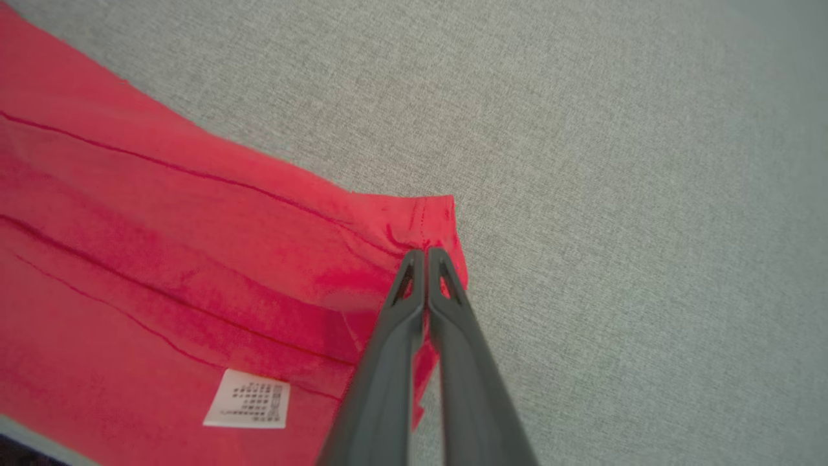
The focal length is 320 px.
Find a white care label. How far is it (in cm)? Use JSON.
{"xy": [251, 399], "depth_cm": 12.2}
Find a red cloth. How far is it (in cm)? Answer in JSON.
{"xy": [196, 263], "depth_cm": 13.2}
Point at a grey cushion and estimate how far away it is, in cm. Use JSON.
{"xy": [613, 122], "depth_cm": 19.2}
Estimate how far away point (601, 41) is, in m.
0.20
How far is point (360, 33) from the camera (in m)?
0.17
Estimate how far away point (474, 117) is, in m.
0.17
